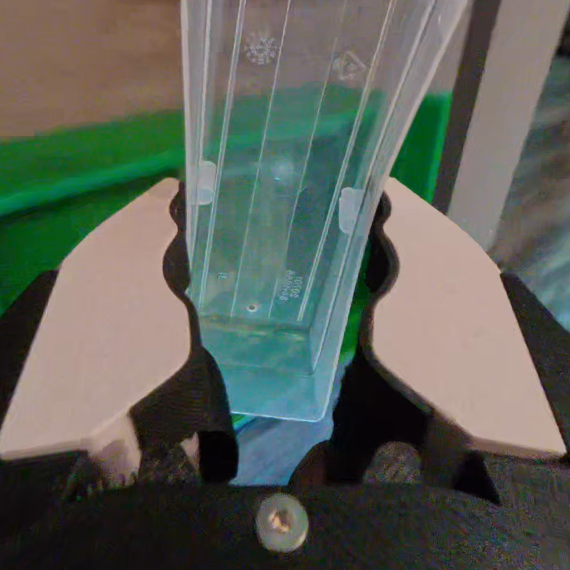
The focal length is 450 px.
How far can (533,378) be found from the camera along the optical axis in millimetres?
75

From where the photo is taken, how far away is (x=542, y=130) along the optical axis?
6.926ft

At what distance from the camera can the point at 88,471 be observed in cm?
6.6

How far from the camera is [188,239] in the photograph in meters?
0.127

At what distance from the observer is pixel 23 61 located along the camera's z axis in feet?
0.715

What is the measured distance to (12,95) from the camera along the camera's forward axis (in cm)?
22.5

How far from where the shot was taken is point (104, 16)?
226mm

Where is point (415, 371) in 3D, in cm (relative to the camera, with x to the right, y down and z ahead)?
(2.1, 1.3, 7.5)

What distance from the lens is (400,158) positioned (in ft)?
1.080

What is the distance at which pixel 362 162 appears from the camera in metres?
0.110
